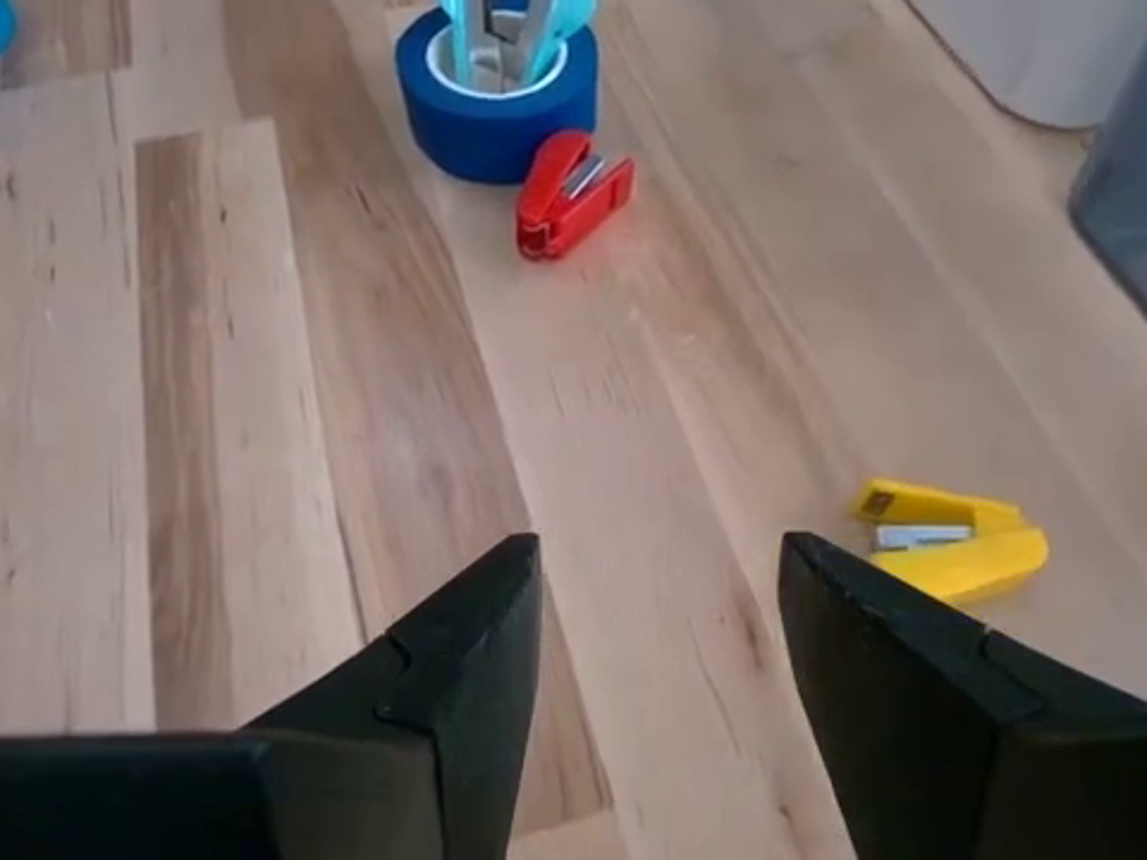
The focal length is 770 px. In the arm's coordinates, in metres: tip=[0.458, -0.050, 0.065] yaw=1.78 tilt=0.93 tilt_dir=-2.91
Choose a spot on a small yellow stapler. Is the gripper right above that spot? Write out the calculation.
Small yellow stapler: at (947, 541)
Going straight down, the gripper lands at: (660, 686)
Offset right in the image ~ 0.063 m
Offset up in the image ~ 0.027 m
Image right, in the arm's axes = (cos(yaw), sin(yaw)) = (cos(1.78), sin(1.78)) = (-0.208, 0.978)
Image up, in the arm's axes = (-sin(yaw), cos(yaw)) = (-0.978, -0.208)
Move = offset right * image right + offset up * image up = 0.063 * (-0.208, 0.978) + 0.027 * (-0.978, -0.208) = (-0.040, 0.056) m
Target = tip + move = (0.458, -0.050) + (-0.040, 0.056) = (0.418, 0.006) m
Distance to move = sqrt((-0.040)**2 + 0.056**2) = 0.069 m
Lined up (within 0.02 m)? 0.069 >= 0.02, so no
